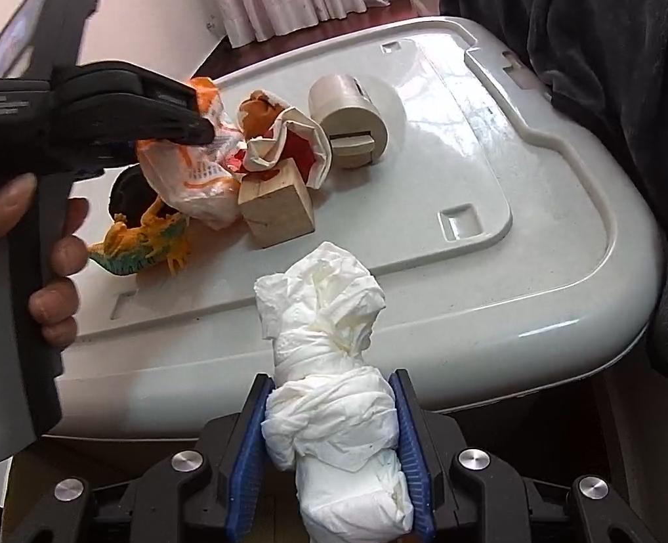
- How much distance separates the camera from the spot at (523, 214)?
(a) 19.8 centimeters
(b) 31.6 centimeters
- a
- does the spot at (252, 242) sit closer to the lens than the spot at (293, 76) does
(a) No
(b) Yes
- b
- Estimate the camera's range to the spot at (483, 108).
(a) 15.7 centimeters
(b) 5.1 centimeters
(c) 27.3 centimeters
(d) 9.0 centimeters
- c
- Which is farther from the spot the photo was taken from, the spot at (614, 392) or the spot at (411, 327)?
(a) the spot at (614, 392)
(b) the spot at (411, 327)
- a
